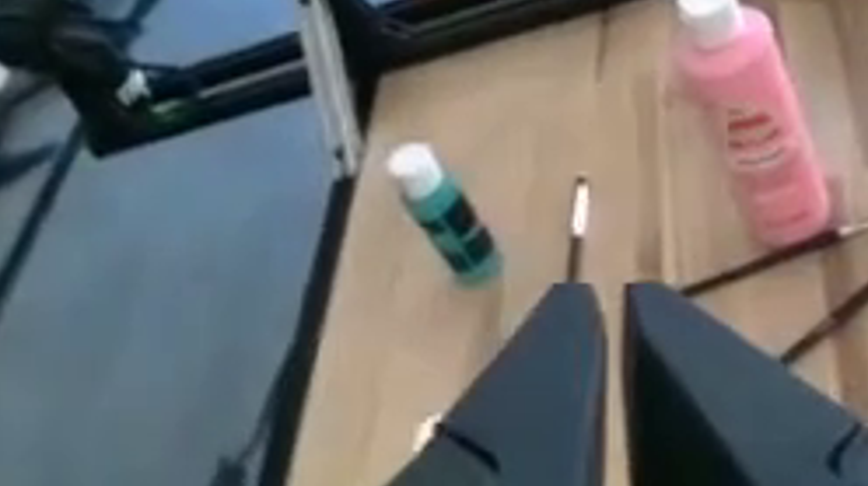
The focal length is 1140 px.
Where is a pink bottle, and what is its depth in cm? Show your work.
Pixel: (726, 57)
Edge pixels: (713, 125), (794, 92)
Size in pixels = √((794 − 713)² + (125 − 92)²) = 87 px
Actual size ≈ 4.4 cm
Depth = focal length × actual size ÷ size in pixels = 1140 × 4.4 ÷ 87 = 57.7 cm
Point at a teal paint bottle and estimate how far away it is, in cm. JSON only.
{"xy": [439, 204], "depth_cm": 66.3}
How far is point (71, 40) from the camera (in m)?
0.91
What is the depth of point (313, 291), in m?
0.76
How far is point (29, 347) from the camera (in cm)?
225.0
